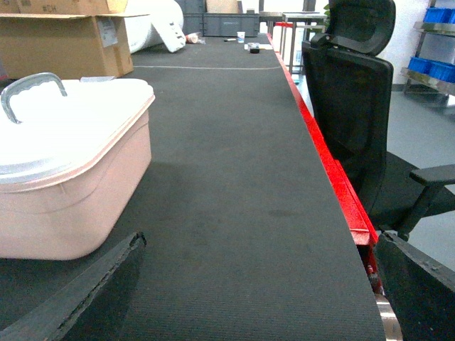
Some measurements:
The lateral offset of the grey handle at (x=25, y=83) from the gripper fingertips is 28 centimeters left.
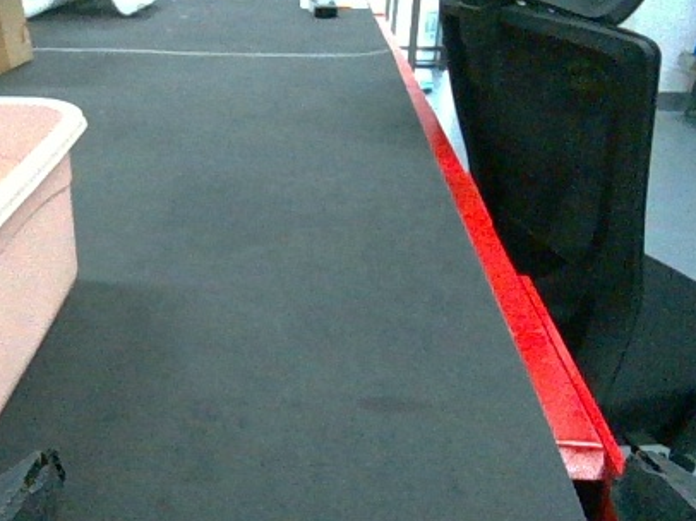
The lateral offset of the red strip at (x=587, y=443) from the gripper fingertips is 19 centimeters right.
